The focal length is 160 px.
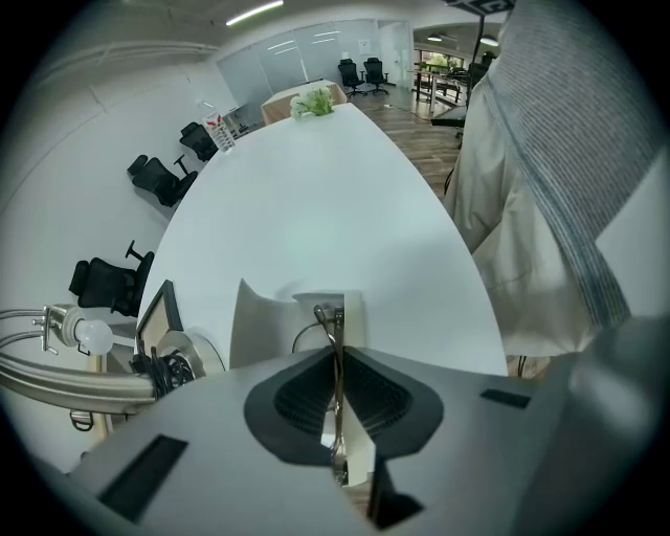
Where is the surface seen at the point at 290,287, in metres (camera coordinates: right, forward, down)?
(-0.050, 0.163, 0.022)

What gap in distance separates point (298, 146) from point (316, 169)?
0.139 metres

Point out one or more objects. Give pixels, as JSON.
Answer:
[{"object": "white glasses case", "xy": [263, 319]}]

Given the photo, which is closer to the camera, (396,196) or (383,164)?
(396,196)

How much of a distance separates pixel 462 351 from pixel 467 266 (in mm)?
83

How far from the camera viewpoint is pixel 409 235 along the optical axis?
162mm

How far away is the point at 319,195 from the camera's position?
0.710 feet

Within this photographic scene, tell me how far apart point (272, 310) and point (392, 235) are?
0.150 m

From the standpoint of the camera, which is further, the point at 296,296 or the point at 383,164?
the point at 383,164

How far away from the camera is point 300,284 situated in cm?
16.3

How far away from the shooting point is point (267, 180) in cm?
26.7

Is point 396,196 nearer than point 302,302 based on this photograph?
No

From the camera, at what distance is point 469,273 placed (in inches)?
5.18

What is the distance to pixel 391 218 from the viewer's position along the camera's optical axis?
0.176m

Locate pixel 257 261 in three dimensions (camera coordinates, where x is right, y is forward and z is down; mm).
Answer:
(-101, 187, -7)

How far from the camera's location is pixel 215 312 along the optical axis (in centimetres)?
16.8

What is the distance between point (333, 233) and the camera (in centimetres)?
18.2

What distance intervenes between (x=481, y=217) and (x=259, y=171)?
42.7 centimetres
